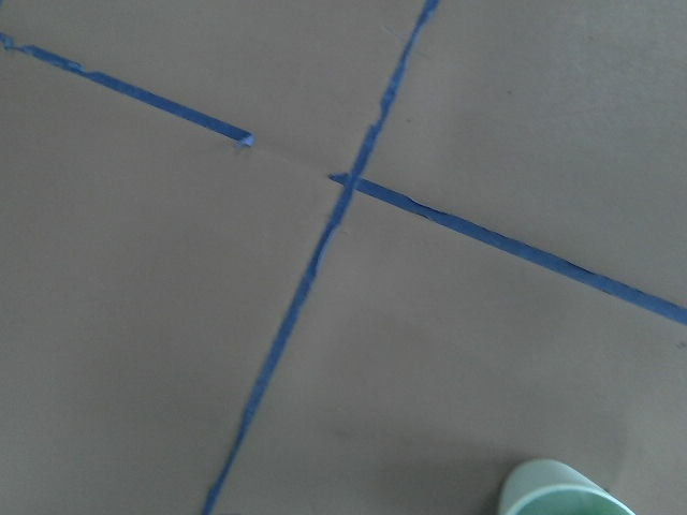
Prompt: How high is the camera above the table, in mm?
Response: 359

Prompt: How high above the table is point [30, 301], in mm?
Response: 0

